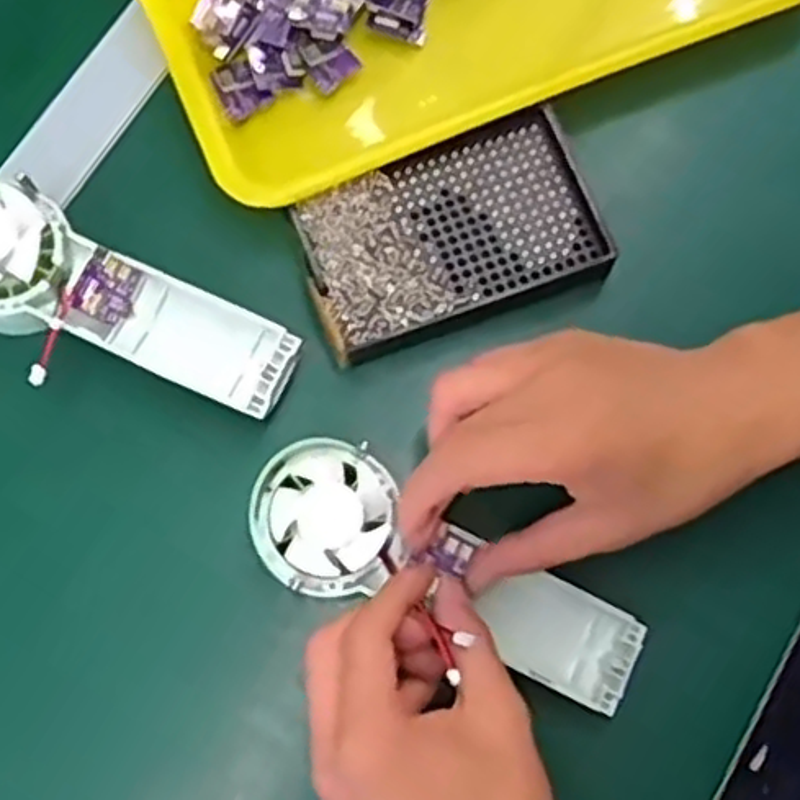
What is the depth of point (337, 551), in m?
0.391
